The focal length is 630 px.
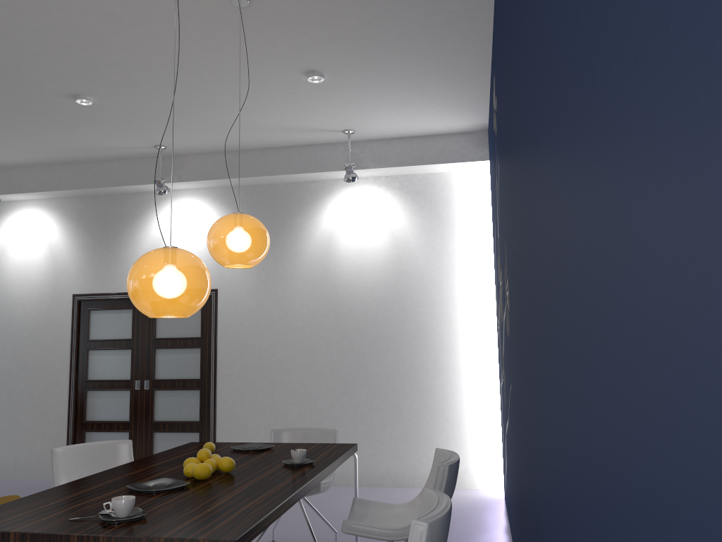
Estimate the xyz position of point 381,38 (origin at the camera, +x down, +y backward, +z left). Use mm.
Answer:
(-1604, -4318, -144)

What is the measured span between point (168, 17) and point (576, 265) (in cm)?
365

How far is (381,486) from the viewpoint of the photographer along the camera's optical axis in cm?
628

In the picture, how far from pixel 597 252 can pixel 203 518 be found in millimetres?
1816

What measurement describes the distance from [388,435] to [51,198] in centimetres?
478

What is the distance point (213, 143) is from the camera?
6.43 meters

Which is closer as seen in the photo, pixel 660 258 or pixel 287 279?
pixel 660 258

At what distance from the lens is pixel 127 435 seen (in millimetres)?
6873

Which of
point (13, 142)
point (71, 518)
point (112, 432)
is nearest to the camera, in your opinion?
point (71, 518)

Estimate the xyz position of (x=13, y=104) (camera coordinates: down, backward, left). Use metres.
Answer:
(-1.42, -5.35, 2.97)

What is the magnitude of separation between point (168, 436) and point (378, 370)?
2.43 meters

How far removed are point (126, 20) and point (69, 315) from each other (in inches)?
164

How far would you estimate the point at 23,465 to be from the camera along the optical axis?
7.02m

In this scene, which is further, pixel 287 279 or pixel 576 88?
pixel 287 279

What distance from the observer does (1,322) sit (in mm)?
7287

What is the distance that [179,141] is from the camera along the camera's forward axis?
635 cm

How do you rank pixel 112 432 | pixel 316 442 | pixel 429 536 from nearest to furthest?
pixel 429 536
pixel 316 442
pixel 112 432

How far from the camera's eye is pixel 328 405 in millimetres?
6469

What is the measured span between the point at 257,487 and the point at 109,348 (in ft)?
16.1

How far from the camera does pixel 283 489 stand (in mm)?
2679

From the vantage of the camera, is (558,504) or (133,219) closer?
(558,504)

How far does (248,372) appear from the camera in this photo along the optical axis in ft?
21.9

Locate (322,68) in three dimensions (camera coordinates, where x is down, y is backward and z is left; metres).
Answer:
(-1.54, -4.77, 0.29)
